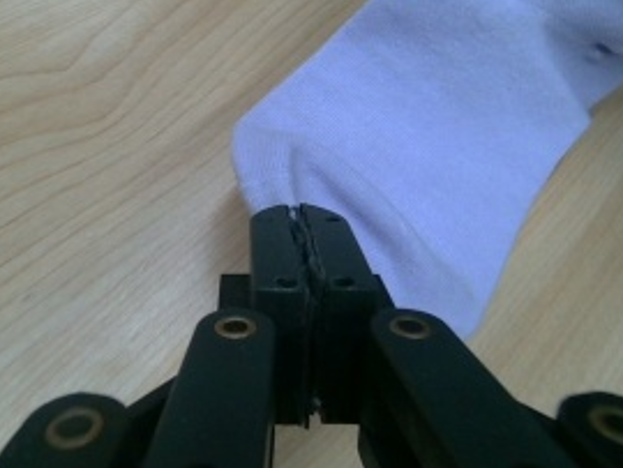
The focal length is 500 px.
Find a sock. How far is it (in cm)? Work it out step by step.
Position in the image: (416, 130)
Edges: (353, 17), (557, 161)
Size in the image = sqrt((557 - 353)**2 + (161 - 17)**2) = 250 px
Actual size ~ 8.7 cm
Distance = focal length * actual size / size in the image = 500 * 8.7 / 250 = 17.4 cm
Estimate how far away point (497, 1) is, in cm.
15.8
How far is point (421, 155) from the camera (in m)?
0.158
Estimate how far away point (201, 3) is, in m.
0.196
